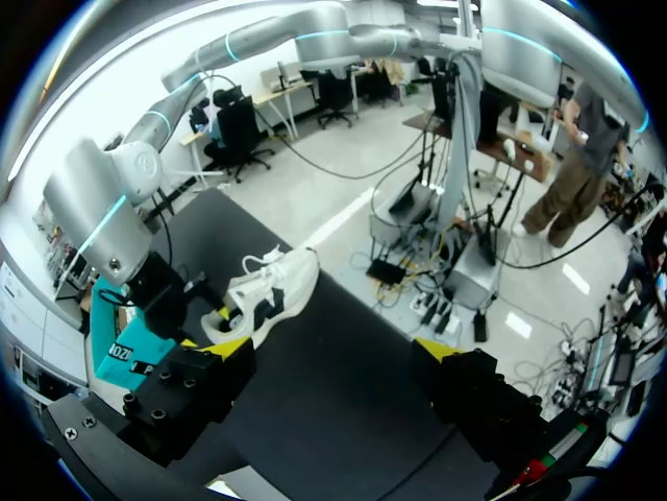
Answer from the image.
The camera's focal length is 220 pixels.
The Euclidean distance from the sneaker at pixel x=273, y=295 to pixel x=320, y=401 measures 0.22 meters.
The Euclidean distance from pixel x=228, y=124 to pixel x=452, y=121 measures 2.09 meters.
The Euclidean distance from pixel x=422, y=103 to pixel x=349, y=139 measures 2.36 meters.
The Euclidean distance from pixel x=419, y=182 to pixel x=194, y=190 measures 2.79 meters.
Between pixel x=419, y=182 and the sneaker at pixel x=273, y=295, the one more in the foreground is the sneaker at pixel x=273, y=295.
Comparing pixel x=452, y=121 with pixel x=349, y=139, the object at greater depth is pixel x=349, y=139.
